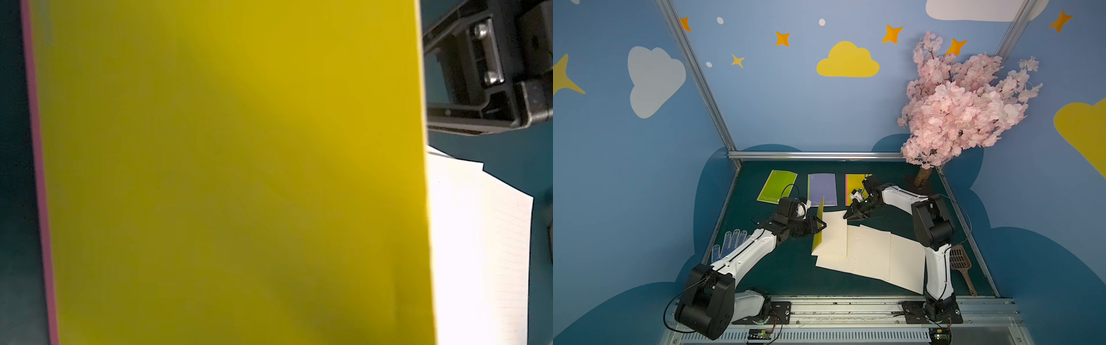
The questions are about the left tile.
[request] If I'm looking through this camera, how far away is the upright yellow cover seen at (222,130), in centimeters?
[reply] 8.9
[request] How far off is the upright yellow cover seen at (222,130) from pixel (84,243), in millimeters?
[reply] 78
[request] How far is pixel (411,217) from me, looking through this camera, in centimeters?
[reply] 6.2
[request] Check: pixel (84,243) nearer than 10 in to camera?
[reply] Yes
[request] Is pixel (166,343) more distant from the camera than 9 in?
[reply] No
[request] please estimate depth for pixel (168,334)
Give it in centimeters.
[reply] 11.0
